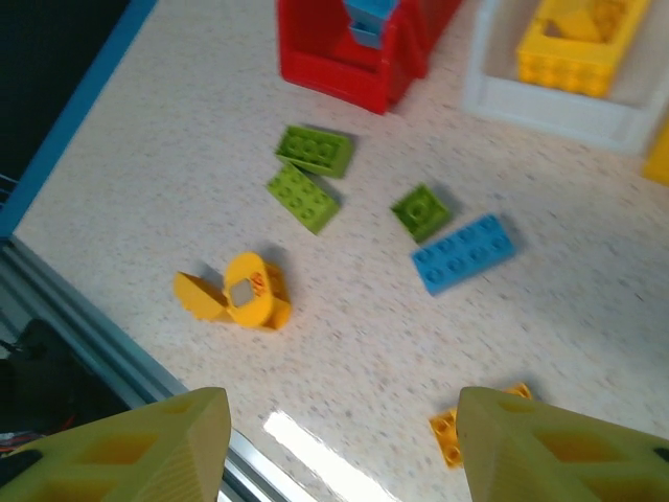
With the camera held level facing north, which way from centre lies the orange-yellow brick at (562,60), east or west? east
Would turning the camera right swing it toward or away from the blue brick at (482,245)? toward
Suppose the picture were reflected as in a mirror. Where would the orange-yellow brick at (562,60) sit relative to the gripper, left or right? left
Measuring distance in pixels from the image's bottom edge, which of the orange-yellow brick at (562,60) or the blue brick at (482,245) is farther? the orange-yellow brick
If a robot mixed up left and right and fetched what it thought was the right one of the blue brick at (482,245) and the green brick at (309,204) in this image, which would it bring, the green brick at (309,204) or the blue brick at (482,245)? the green brick
